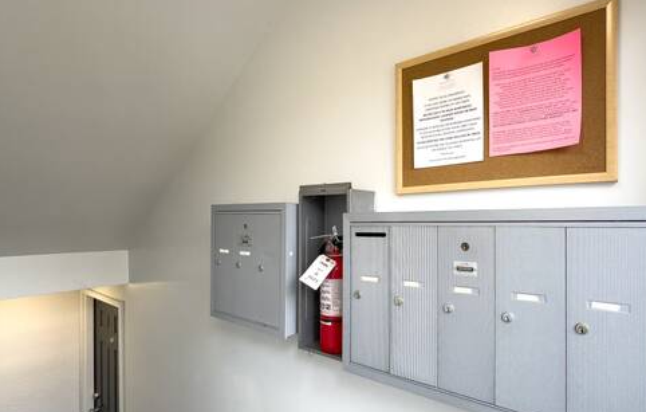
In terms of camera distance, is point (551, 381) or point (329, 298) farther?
point (329, 298)

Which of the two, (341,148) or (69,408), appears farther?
(69,408)

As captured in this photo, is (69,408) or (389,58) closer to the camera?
(389,58)

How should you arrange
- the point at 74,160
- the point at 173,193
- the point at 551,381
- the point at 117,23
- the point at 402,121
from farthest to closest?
the point at 173,193
the point at 74,160
the point at 117,23
the point at 402,121
the point at 551,381

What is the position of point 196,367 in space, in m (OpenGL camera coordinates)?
(-0.68, -0.88, -2.02)

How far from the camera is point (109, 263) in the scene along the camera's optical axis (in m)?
2.61

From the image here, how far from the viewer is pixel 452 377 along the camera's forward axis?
85 centimetres

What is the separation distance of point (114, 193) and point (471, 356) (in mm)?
2093

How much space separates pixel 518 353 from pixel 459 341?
134mm

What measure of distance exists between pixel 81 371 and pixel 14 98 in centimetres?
275

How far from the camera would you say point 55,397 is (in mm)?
3210

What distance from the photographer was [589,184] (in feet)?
2.66

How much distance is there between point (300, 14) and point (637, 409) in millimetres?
1585

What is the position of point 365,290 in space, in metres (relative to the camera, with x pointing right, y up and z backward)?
(0.12, -0.24, -1.05)

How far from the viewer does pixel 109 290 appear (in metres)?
2.90

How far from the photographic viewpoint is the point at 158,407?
7.53 ft

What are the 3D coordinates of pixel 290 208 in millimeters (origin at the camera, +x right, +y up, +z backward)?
(-112, -13, -1327)

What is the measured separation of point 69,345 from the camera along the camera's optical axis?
3.32 m

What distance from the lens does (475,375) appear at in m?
0.81

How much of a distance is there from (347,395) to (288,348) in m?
0.34

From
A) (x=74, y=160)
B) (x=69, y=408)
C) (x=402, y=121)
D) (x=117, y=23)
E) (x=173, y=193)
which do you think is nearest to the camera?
(x=402, y=121)

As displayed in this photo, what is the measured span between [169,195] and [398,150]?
5.24 ft

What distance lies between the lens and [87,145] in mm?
1829
